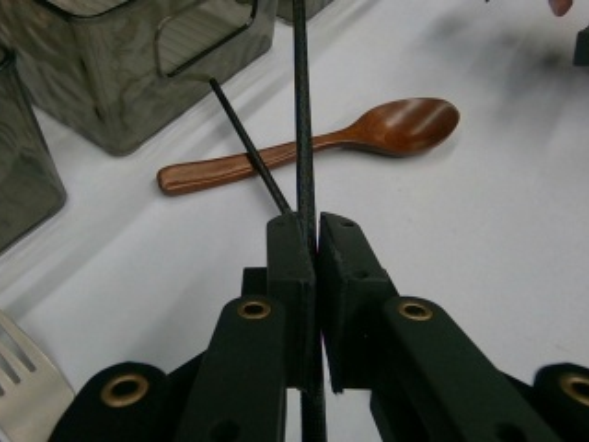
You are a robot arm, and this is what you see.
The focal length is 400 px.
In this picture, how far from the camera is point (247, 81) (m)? Around 0.265 m.
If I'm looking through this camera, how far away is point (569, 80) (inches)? Around 13.0 in.
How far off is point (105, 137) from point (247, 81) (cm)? Around 10.5 cm.
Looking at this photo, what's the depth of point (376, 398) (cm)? Around 7.6 cm.
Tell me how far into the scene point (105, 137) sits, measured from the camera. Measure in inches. Around 7.8 in.
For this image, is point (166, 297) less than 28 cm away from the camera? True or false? True.
